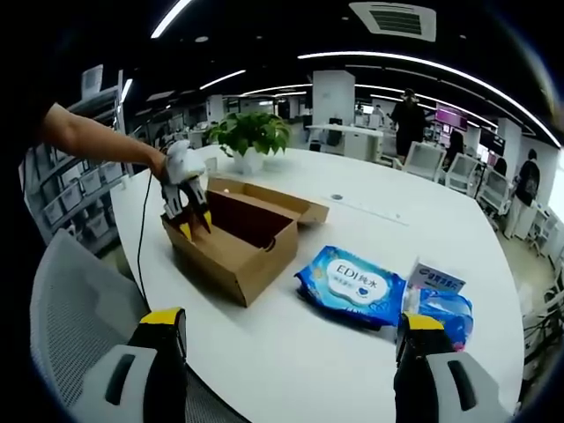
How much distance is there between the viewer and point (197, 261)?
307mm

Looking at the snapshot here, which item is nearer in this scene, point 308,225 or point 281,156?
point 308,225

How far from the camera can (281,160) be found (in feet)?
3.277

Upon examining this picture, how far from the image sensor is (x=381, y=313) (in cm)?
22.7

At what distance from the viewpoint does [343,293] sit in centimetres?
26.4

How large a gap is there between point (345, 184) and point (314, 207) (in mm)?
409

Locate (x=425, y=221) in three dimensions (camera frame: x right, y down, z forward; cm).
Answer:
(42.7, -1.3, 48.3)

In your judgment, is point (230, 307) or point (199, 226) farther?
point (199, 226)

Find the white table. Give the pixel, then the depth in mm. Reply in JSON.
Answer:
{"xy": [369, 220], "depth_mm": 489}

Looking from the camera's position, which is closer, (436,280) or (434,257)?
(436,280)

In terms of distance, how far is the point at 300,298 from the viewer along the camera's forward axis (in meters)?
0.298

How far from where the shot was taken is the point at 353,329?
9.61 inches

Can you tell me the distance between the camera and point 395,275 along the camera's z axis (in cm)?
28.1

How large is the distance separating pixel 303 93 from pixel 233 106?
91.50 inches

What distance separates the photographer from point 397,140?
2.225 m

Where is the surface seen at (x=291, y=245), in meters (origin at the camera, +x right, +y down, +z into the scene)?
(0.001, 0.036, 0.343)

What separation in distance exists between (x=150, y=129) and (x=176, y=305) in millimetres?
6426

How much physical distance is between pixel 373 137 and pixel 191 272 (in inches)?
135.18
